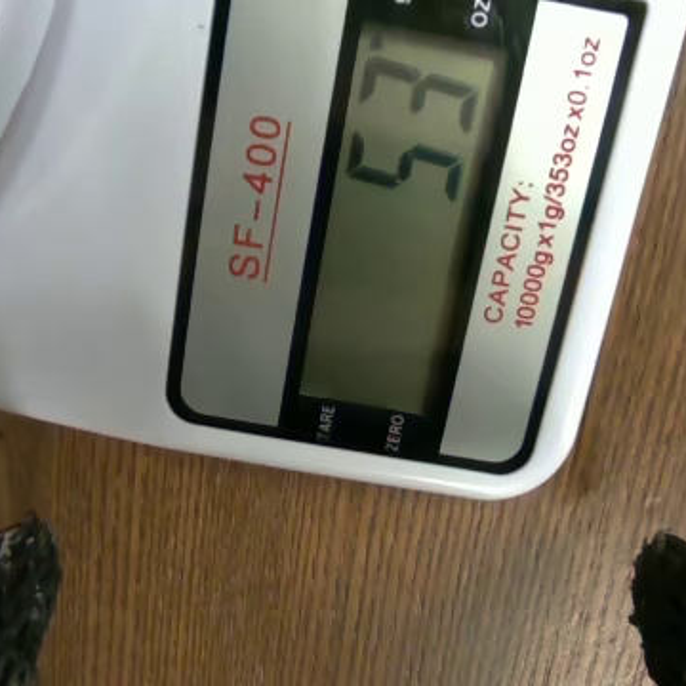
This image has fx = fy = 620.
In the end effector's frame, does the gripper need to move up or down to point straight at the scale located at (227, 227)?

For pointing at the scale located at (227, 227), the required vertical shift in the end effector's frame is up.

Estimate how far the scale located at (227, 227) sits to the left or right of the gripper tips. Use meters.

Maybe 0.017 meters left.

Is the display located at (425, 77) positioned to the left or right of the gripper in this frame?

From what I can see, right.

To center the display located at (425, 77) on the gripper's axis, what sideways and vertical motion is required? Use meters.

It's 0.010 meters right and 0.068 meters up in the gripper's frame.

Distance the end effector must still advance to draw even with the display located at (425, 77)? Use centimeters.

Approximately 2.0 centimeters.

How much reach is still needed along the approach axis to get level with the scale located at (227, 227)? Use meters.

About 0.015 meters along the axis.

